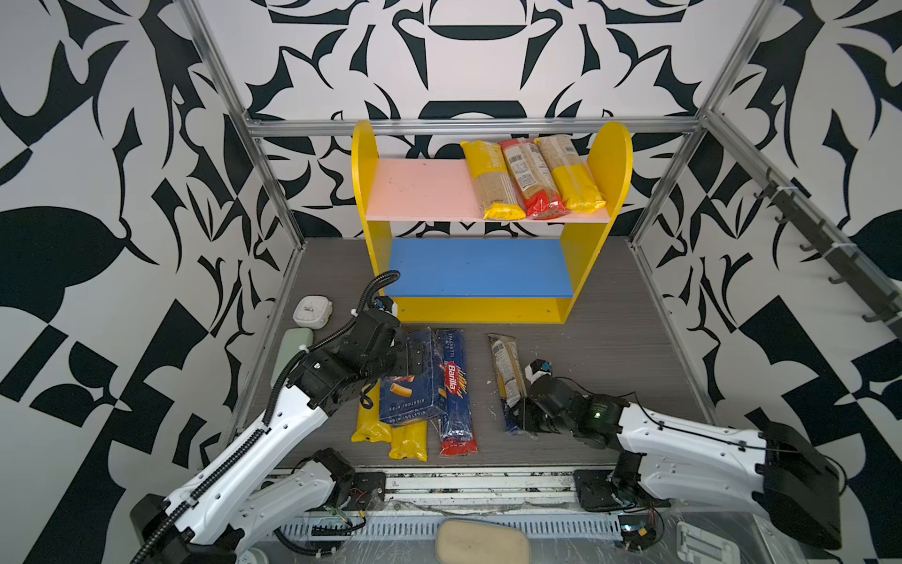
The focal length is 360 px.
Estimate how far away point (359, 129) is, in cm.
66.1
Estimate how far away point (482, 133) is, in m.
0.974
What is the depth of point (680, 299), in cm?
104.5
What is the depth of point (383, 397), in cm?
80.5
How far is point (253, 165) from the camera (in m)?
1.017
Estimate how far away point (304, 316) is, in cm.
100.2
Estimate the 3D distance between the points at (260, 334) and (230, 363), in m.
0.145
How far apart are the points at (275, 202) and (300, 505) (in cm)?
85.7
